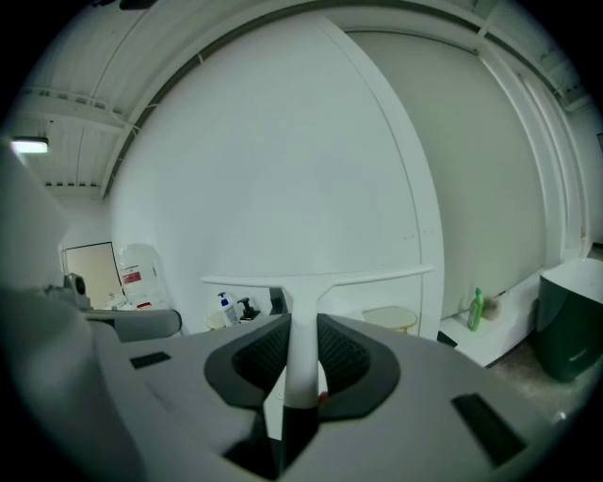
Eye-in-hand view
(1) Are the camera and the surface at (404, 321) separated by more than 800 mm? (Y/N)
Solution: N
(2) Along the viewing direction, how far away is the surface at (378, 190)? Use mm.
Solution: 399 mm
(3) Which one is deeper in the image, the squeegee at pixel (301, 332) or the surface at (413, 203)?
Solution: The surface at (413, 203)
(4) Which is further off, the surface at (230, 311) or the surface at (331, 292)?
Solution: The surface at (230, 311)
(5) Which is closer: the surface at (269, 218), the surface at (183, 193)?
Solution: The surface at (269, 218)
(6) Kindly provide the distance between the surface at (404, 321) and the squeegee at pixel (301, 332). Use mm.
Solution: 443 mm
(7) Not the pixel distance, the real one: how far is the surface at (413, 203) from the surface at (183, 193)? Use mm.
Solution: 1012 mm
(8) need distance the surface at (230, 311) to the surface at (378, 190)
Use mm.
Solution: 756 mm
